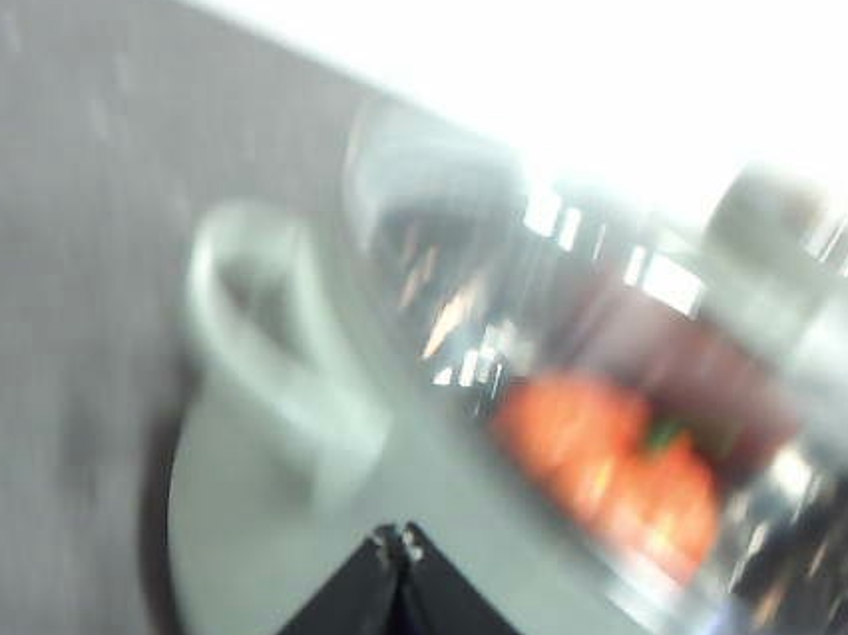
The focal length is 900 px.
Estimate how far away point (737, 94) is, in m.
0.897
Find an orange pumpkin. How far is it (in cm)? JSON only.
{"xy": [612, 466], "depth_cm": 28.8}
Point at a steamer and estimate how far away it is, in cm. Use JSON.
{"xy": [285, 552], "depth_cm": 22.7}
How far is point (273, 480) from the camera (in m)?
0.231
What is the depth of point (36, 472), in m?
0.291
